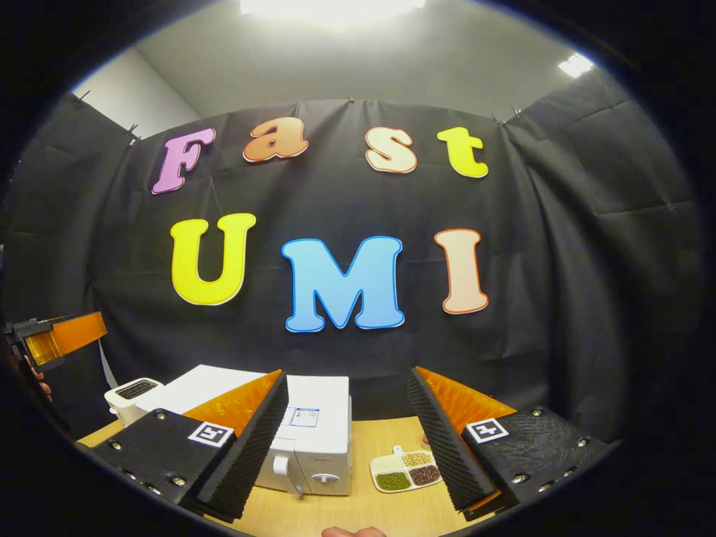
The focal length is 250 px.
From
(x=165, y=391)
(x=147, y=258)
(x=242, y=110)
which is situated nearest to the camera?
(x=165, y=391)

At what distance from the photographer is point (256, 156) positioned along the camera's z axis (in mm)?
647

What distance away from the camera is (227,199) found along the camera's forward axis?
63.4 cm

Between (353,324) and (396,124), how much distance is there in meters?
0.791

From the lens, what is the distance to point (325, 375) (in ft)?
2.101

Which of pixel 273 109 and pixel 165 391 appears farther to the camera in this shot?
pixel 273 109

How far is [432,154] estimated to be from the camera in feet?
2.342

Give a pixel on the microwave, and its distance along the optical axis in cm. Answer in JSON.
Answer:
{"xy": [313, 440], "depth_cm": 26.4}

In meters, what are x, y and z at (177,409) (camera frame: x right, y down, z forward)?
(-0.324, 0.292, 0.258)

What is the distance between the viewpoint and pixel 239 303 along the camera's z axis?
62.8 cm

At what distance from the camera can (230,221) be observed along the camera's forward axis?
629 millimetres

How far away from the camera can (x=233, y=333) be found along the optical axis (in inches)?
24.36

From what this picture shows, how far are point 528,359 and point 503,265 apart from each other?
395mm

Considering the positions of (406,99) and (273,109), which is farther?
(406,99)

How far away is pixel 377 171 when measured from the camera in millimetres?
692

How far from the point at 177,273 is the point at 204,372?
0.357 meters

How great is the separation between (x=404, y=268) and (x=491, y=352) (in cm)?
43.4

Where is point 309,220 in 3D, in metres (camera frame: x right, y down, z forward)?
(-0.137, -0.157, 0.665)
